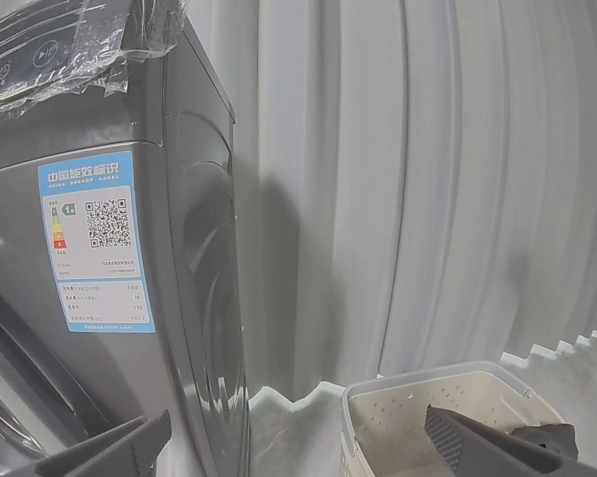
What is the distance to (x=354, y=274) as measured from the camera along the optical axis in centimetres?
77.7

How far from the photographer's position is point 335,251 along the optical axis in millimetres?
793

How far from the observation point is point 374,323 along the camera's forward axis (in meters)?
0.768

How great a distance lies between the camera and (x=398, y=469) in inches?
20.11

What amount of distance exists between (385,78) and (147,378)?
2.578ft

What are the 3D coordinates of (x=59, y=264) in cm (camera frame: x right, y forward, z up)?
(-14.9, 13.5, -1.1)

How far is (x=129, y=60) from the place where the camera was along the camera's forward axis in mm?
116

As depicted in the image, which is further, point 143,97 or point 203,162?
point 203,162

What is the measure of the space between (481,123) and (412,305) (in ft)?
2.025

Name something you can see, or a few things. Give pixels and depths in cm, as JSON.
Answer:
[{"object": "machine", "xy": [104, 295], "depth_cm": 14.2}]

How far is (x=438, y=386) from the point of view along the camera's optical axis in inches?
18.63

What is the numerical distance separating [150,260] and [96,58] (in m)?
0.117

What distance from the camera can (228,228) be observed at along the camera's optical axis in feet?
1.419

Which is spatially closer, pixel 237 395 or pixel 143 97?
pixel 143 97

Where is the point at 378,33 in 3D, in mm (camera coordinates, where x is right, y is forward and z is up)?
(213, 632, 557)

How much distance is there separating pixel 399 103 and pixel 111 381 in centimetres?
77.2

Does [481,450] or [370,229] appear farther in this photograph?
[370,229]

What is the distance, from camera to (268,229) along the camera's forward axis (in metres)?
0.733
